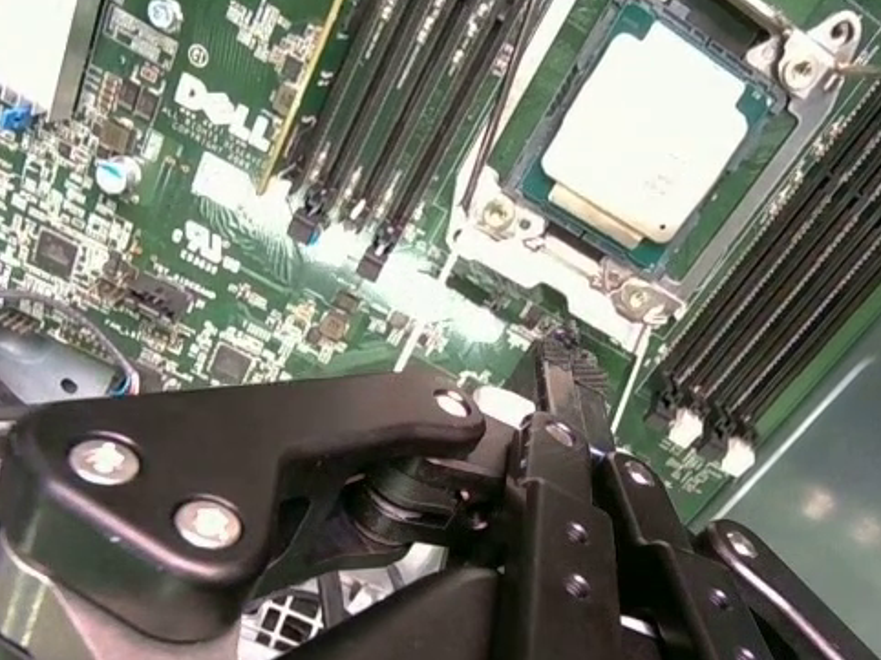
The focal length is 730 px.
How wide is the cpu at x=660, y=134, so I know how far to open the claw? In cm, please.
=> 4.2 centimetres
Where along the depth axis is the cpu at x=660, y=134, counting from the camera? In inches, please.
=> 7.3 inches
